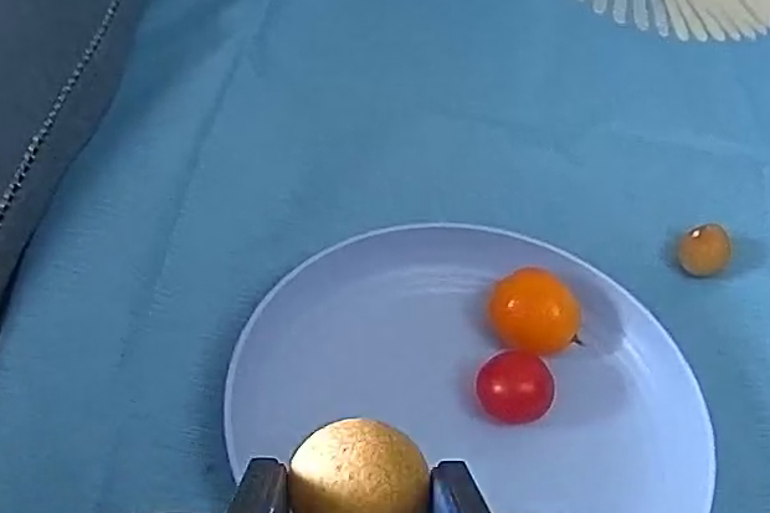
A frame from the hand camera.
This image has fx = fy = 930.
(1) For a viewer looking at a mirror reflection of this photo, which item sits on the left-hand side, the speckled golden-brown fruit seen at [358, 485] or the small orange tomato seen at [537, 317]?
Solution: the small orange tomato
(2) Sweeping your eyes across the image from right to left, which do you reach first, the speckled golden-brown fruit seen at [358, 485] or the red cherry tomato seen at [516, 384]?
Solution: the red cherry tomato
(3) Under the convention that brightness falls off with distance from the lens in a depth image, which object shows up more dimly, the small orange tomato seen at [537, 317] or the speckled golden-brown fruit seen at [358, 485]?
Solution: the small orange tomato
